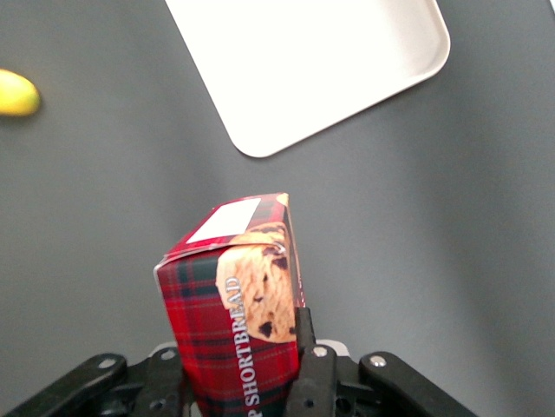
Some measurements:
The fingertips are 24 cm off the work surface.
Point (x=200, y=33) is 0 cm above the work surface.
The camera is 39 cm above the work surface.
